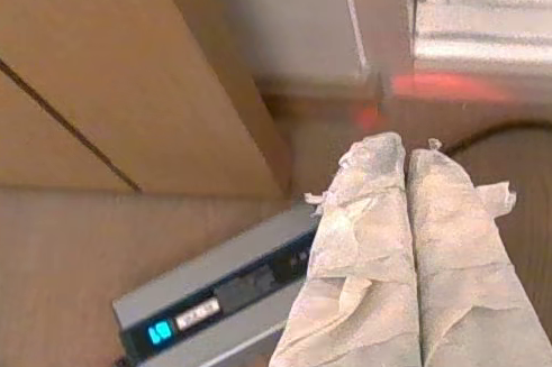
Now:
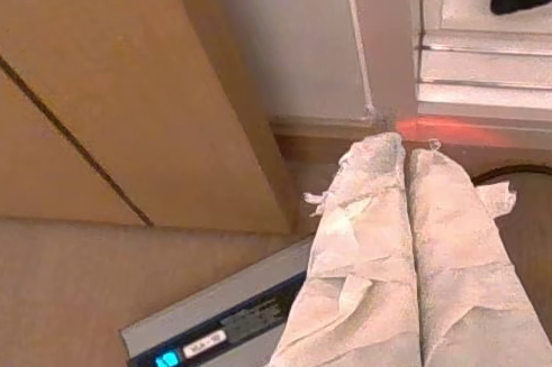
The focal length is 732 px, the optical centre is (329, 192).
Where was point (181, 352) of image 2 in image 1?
[174, 323]
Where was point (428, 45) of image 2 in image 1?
out of view
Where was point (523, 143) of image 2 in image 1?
[524, 97]
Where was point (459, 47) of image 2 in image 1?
out of view
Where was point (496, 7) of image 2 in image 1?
out of view
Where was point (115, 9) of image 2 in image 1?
out of view
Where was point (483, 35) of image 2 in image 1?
out of view
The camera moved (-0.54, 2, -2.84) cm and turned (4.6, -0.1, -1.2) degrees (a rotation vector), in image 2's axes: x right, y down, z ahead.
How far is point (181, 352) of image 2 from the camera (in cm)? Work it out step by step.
Match in image 1: (174, 323)
Lens distortion: small
Corrected for the turn = (174, 323) rotated by (-4.6, 0.1, 1.2) degrees = (169, 381)
Disparity in y = 381 − 352 = 29 px
Pixels from centre = 381 − 192 = 189 px
Depth = (focal length × move down − pixels from centre × move ahead) / disparity = (732 × 2 − 189 × (-2.84)) / 29 = (1464 − (-536.76)) / 29 = 2000.76 / 29 = 69.0 cm
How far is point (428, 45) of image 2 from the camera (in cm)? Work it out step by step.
Match in image 1: out of view, so can't triangulate
Depth by eye ≈ 79.9 cm
